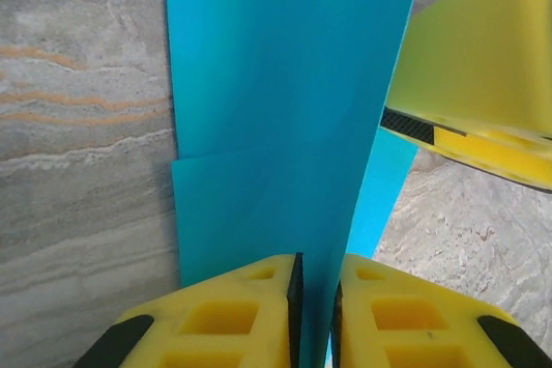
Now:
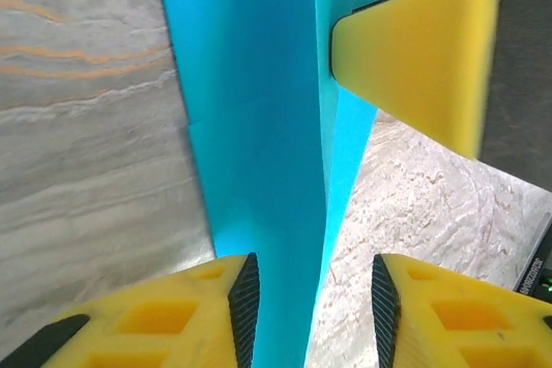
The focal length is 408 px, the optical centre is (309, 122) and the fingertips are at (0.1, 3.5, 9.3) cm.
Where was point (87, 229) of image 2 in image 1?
[100, 291]
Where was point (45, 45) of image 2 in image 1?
[62, 91]
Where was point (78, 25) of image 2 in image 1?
[95, 72]
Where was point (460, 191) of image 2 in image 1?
[516, 249]
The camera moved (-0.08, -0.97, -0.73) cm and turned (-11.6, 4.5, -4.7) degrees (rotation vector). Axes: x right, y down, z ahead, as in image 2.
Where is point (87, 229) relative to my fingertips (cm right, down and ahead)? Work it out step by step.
Match in image 1: (100, 291)
Lens distortion: small
Without the rotation = (100, 291) rotated by (11.6, -4.5, 4.7) degrees = (61, 188)
Parallax in y = 188 - 229 = -41 px
Pixels from centre = 188 - 122 = 66 px
Depth = (focal length · move down - pixels from centre · move ahead) / parallax = (408 · (-0.97) - 66 · (-0.73)) / (-41) = (-395.76 - (-48.18)) / (-41) = -347.58 / (-41) = 8.5 cm
Right of the camera = (x - centre x) · depth / focal length = (87 - 309) · 8.5 / 408 = -4.6 cm
Down from the camera = (y - centre y) · depth / focal length = (229 - 122) · 8.5 / 408 = 2.2 cm
Offset = (right, down, depth) - fingertips = (-4.6, 2.2, 8.5) - (0.1, 3.5, 9.3) = (-4.7, -1.3, -0.8) cm
Is that point where the fingertips would close? maybe
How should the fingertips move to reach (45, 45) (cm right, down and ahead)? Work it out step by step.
Match in image 1: (62, 91)
Lens distortion: small
Without the rotation = (62, 91) rotated by (11.6, -4.5, 4.7) degrees = (11, -23)
Parallax in y = -23 - 45 = -68 px
Pixels from centre = -23 - 122 = -145 px
Depth = (focal length · move down - pixels from centre · move ahead) / parallax = (408 · (-0.97) - (-145) · (-0.73)) / (-68) = (-395.76 - 105.85) / (-68) = -501.61 / (-68) = 7.4 cm
Right of the camera = (x - centre x) · depth / focal length = (45 - 309) · 7.4 / 408 = -4.8 cm
Down from the camera = (y - centre y) · depth / focal length = (45 - 122) · 7.4 / 408 = -1.4 cm
Offset = (right, down, depth) - fingertips = (-4.8, -1.4, 7.4) - (0.1, 3.5, 9.3) = (-4.9, -4.9, -1.9) cm
Is that point where the fingertips would close? no
